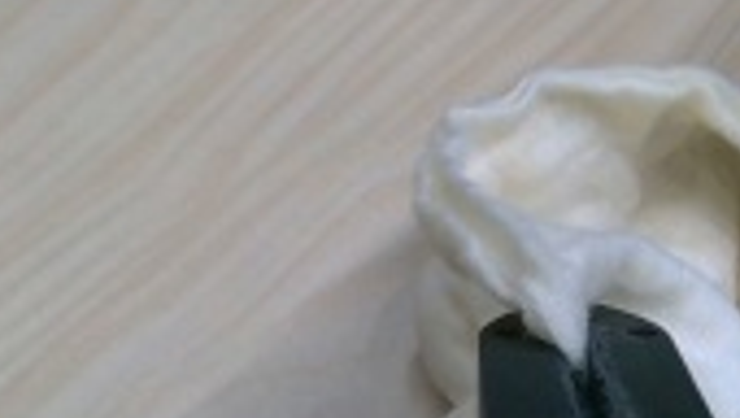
closest to cam between the spot at pixel (642, 15) and the spot at pixel (502, 180)? Return JSON.
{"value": "spot at pixel (502, 180)"}

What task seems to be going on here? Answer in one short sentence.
The gripper seems to be grasping the rim of a soft white fabric item, perhaps to move or open it.

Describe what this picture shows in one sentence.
Two dark gripper fingers hold the edge of an off-white, open-topped fabric item on a pale surface with diagonal streaks.

depth from camera for the spot at pixel (324, 215)
[cm] Round it. Return JSON.
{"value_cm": 21}

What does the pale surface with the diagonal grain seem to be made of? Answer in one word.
Wood

Would you say the crumpled cream cloth at (650, 198) lies more than 7.8 centimetres from where the camera is? Return JSON.
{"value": true}

